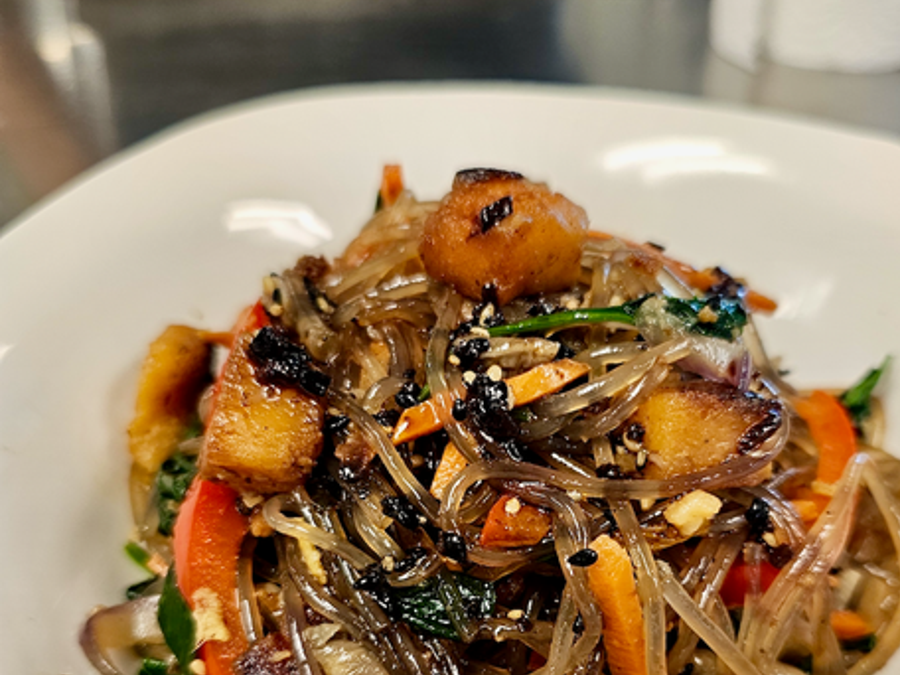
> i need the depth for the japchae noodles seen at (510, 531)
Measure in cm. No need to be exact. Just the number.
23
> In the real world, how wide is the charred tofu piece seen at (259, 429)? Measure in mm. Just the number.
23
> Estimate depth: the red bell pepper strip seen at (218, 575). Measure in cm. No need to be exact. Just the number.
25
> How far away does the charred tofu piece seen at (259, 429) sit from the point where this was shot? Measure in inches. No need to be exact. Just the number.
9
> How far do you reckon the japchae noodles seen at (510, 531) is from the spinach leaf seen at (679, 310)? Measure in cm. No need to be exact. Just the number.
6
